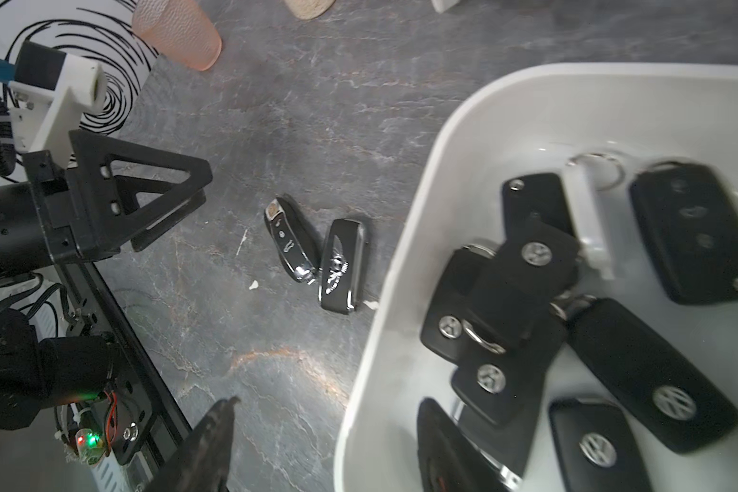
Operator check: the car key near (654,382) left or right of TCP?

Right.

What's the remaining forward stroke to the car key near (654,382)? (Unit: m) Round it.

Something like 0.04 m.

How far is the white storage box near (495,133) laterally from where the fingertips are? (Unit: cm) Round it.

Approximately 10 cm to the right.

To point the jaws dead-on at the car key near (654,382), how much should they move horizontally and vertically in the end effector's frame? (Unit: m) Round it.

Move 0.15 m to the right and 0.04 m down.

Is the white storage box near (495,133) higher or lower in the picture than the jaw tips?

In the picture, the white storage box near (495,133) appears higher than the jaw tips.

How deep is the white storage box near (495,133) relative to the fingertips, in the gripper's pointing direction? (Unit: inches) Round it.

Estimated 5 in.

